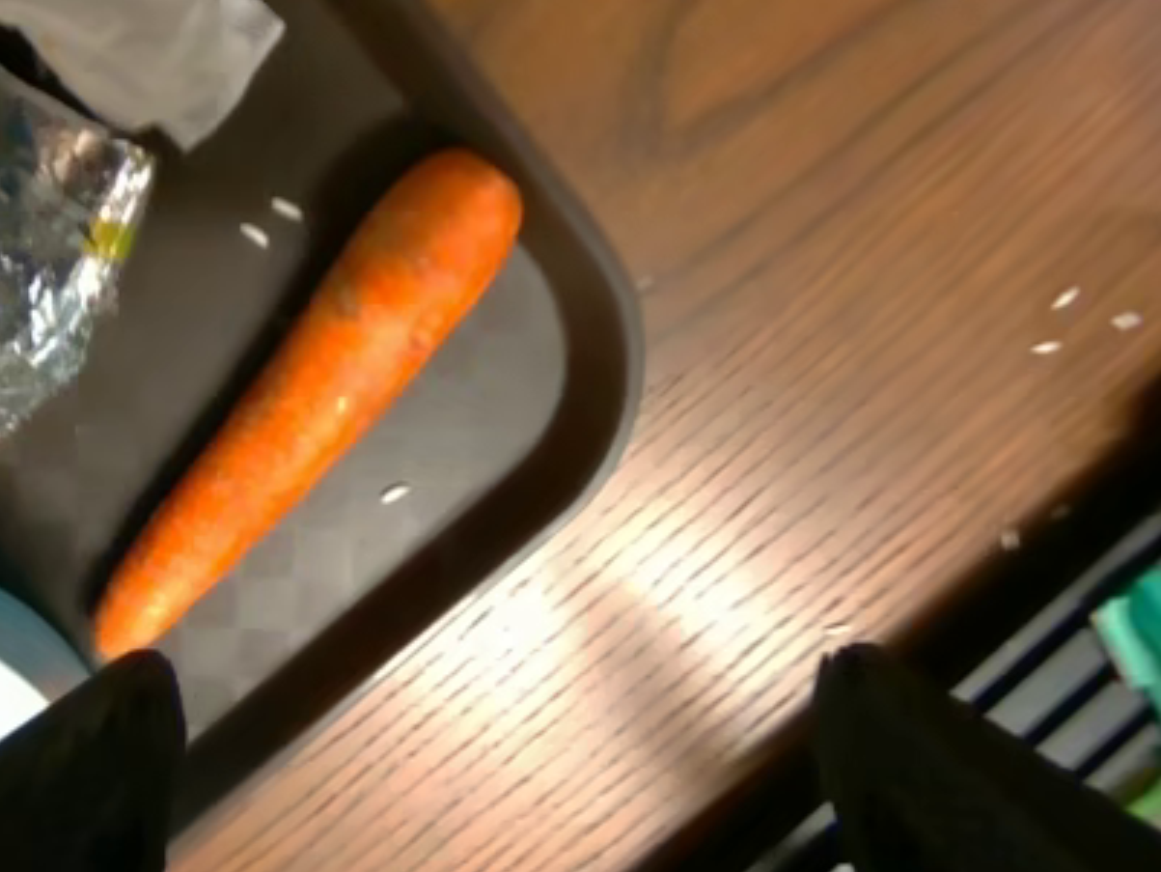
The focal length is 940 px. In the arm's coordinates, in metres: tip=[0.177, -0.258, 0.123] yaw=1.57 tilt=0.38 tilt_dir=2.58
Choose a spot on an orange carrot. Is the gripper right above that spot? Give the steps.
Orange carrot: at (432, 241)
Where the gripper would land: (385, 432)
Gap right in the image ≈ 0.007 m
Gap up in the image ≈ 0.045 m
Image right, in the arm's axes = (cos(yaw), sin(yaw)) = (cos(1.57), sin(1.57)) = (0.001, 1.000)
Image up, in the arm's axes = (-sin(yaw), cos(yaw)) = (-1.000, 0.001)
Move = gap right × image right + gap up × image up = 0.007 × (0.001, 1.000) + 0.045 × (-1.000, 0.001) = (-0.045, 0.007) m
Goal = tip + move = (0.177, -0.258) + (-0.045, 0.007) = (0.132, -0.251) m
Length of the move = √((-0.045)² + 0.007²) = 0.046 m
Lined up (within 0.02 m)? 0.046 ≥ 0.02, so no
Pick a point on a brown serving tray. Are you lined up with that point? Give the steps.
Brown serving tray: at (499, 438)
Where the gripper would land: (385, 432)
Gap right in the image ≈ 0.027 m
Gap up in the image ≈ -0.002 m
Image right, in the arm's axes = (cos(yaw), sin(yaw)) = (cos(1.57), sin(1.57)) = (0.001, 1.000)
Image up, in the arm's axes = (-sin(yaw), cos(yaw)) = (-1.000, 0.001)
Move = gap right × image right + gap up × image up = 0.027 × (0.001, 1.000) + (-0.002) × (-1.000, 0.001) = (0.002, 0.027) m
Goal = tip + move = (0.177, -0.258) + (0.002, 0.027) = (0.179, -0.231) m
Length of the move = √(0.002² + 0.027²) = 0.027 m
Lined up (within 0.02 m)? 0.027 ≥ 0.02, so no
